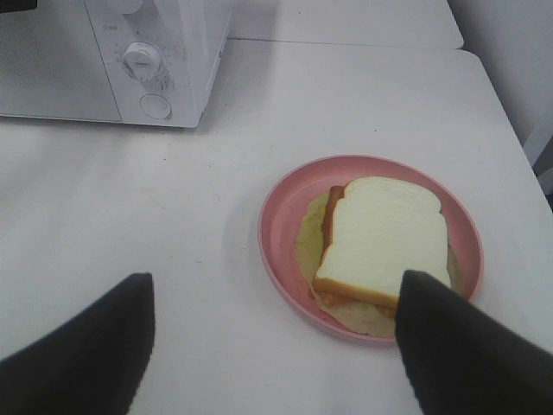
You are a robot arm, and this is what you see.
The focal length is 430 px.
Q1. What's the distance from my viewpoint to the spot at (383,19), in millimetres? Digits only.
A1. 749

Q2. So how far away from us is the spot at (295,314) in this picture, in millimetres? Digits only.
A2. 384

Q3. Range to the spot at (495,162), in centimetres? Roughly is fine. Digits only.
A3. 52

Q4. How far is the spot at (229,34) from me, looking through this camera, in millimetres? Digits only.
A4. 707

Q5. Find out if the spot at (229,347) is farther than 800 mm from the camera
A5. No

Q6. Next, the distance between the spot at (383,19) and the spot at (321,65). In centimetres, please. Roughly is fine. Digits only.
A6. 18

